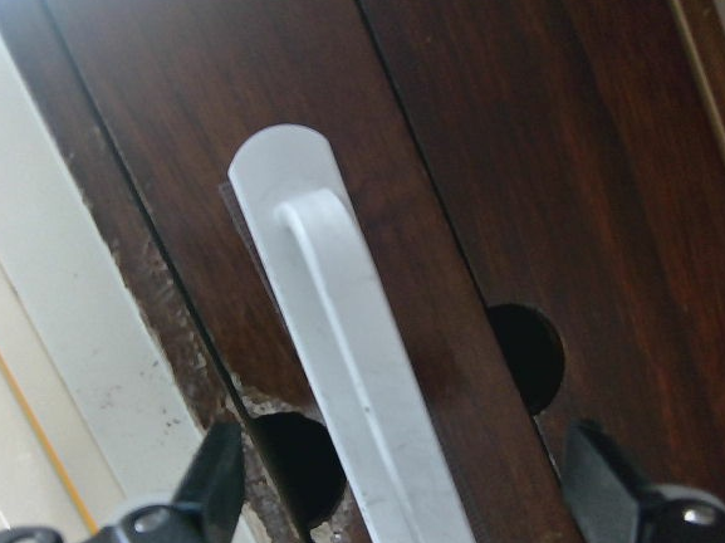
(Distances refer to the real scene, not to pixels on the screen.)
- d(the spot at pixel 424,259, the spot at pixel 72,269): 10.1 cm.
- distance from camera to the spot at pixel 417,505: 14.4 cm.
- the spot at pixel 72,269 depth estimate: 16.2 cm.
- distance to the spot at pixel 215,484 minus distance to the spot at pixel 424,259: -6.8 cm.
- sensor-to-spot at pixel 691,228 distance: 19.6 cm.
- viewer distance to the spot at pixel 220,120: 16.6 cm.
